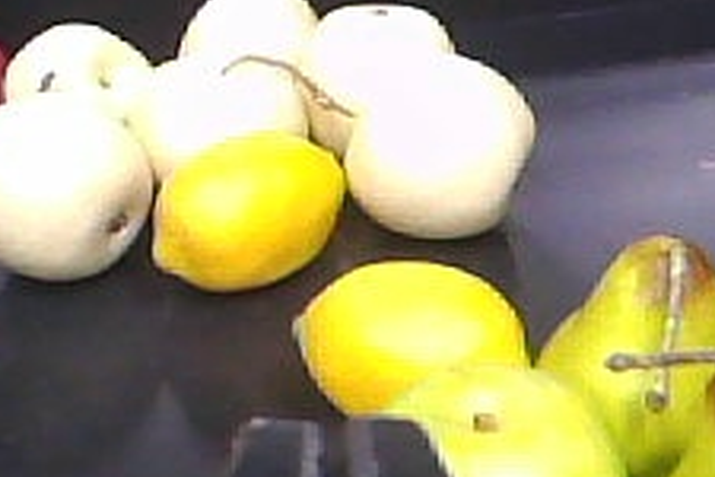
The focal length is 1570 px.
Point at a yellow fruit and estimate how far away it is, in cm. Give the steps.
Position in the image: (246, 211)
Endpoints: (154, 211), (338, 211)
Apparent span = 338 − 154 = 184 px
Actual span ≈ 8.0 cm
Depth = focal length × actual span ÷ apparent span = 1570 × 8.0 ÷ 184 = 68.3 cm
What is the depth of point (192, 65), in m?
0.75
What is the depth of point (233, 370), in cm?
62.8
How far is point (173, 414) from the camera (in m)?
0.61
